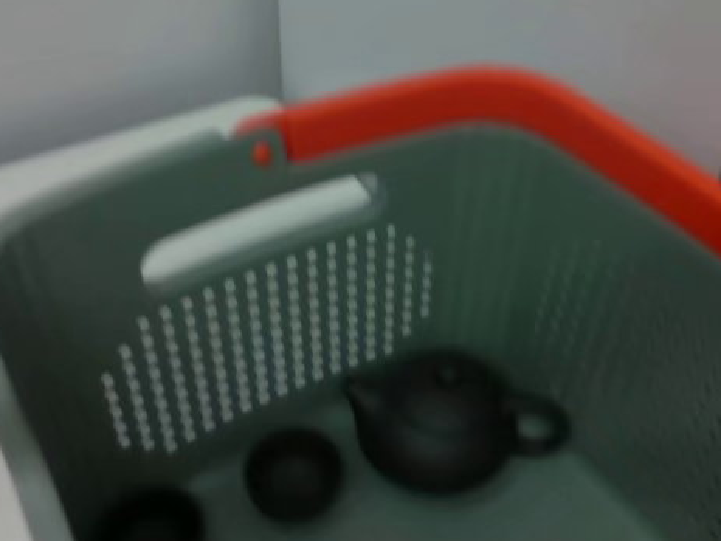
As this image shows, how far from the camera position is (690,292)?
382 millimetres

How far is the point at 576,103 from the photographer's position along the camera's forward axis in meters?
0.40

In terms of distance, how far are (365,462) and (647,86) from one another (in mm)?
236

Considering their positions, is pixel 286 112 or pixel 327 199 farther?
pixel 327 199

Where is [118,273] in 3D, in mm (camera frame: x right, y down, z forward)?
(-93, 1, 368)

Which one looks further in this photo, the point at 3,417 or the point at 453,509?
the point at 453,509

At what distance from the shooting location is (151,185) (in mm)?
352

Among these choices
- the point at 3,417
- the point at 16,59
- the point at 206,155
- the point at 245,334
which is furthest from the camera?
the point at 16,59

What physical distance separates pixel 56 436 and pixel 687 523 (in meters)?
0.28

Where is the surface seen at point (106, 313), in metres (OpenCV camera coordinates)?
(-0.101, 0.017, 0.378)

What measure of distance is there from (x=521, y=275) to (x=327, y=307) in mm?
100

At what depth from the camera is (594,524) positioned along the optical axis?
18.10 inches

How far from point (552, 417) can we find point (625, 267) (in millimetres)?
107

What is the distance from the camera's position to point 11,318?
329mm

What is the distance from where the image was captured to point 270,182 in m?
0.38

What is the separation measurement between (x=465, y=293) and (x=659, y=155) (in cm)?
14.9

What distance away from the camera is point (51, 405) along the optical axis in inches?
14.73

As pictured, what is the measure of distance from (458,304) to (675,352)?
0.420 feet

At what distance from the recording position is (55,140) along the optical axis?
702 mm

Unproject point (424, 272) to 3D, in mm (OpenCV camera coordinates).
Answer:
(32, 1, 478)

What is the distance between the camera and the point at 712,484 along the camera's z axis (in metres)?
0.41

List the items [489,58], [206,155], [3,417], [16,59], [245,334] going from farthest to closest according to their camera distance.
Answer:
[16,59] → [489,58] → [245,334] → [206,155] → [3,417]
